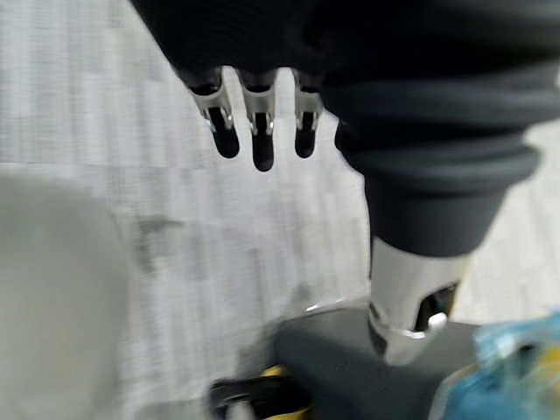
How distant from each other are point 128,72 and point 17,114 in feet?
0.64

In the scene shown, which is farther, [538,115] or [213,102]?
[213,102]

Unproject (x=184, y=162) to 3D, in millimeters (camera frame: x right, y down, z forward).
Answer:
(-211, -112, 540)

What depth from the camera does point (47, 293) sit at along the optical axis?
399mm

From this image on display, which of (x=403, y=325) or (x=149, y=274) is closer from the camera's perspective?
(x=403, y=325)

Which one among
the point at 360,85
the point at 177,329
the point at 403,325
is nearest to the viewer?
the point at 360,85

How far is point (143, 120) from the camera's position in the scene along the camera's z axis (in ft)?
1.68

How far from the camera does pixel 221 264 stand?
54.0cm

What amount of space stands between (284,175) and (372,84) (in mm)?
590

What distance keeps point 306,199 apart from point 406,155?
55.9 cm

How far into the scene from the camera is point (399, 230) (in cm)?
9.8

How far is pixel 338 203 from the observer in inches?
27.99

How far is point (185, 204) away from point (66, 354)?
300mm

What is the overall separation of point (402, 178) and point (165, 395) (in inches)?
21.75

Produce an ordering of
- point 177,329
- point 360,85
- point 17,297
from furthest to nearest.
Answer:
point 177,329 → point 17,297 → point 360,85

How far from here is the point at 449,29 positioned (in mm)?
76

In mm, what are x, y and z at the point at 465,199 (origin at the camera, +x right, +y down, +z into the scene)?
(57, -5, 84)

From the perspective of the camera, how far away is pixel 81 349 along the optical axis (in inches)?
16.13

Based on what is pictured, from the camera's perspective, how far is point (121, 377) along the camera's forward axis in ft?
1.41

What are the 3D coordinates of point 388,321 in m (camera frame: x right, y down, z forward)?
(0.054, 0.055, 0.140)

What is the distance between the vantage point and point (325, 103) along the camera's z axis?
0.07 meters

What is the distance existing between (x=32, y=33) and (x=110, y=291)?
1.531ft

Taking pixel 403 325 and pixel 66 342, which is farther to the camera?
pixel 66 342
